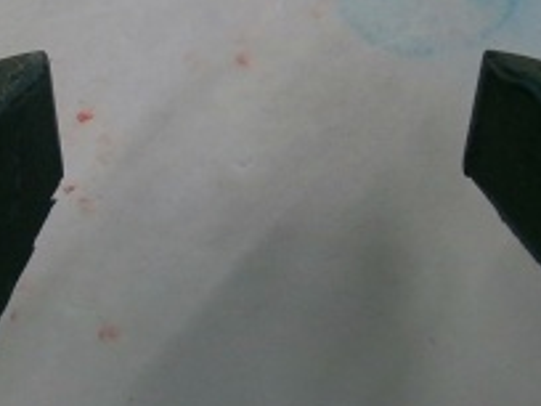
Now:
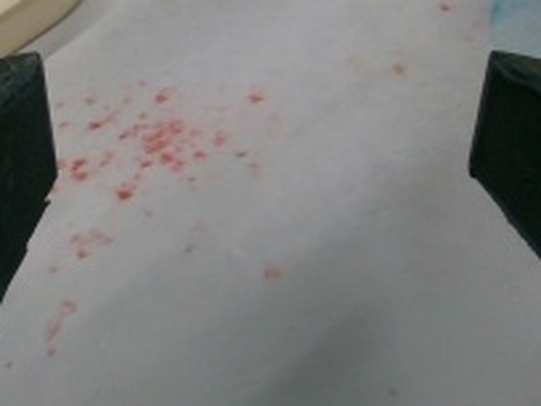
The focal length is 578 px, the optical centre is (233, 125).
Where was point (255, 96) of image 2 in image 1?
[84, 114]
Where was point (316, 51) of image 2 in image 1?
[151, 50]
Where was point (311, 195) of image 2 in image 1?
[149, 229]
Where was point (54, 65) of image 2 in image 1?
out of view
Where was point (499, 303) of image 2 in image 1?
[361, 336]
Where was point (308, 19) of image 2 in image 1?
[141, 12]
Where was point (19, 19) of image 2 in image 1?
out of view
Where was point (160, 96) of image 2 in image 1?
out of view
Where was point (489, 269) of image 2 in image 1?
[348, 295]
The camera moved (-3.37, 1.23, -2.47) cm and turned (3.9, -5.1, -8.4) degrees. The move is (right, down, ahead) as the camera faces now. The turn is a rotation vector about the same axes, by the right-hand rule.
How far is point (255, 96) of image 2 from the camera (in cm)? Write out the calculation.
Match in image 1: (84, 114)
Lens distortion: small
Without the rotation = (84, 114) rotated by (-3.9, 5.1, 8.4) degrees = (138, 136)
Shift in x = 138 - 255 = -117 px
Pixels from centre = 138 - 233 = -95 px
Depth = (focal length * move right - pixels from centre * move ahead) / shift = (578 * (-3.37) - (-95) * (-2.47)) / (-117) = (-1947.86 - 234.65) / (-117) = -2182.51 / (-117) = 18.7 cm
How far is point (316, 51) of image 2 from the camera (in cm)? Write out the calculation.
Match in image 1: (151, 50)
Lens distortion: small
Without the rotation = (151, 50) rotated by (-3.9, 5.1, 8.4) degrees = (212, 83)
Shift in x = 212 - 316 = -104 px
Pixels from centre = 212 - 233 = -21 px
Depth = (focal length * move right - pixels from centre * move ahead) / shift = (578 * (-3.37) - (-21) * (-2.47)) / (-104) = (-1947.86 - 51.87) / (-104) = -1999.73 / (-104) = 19.2 cm
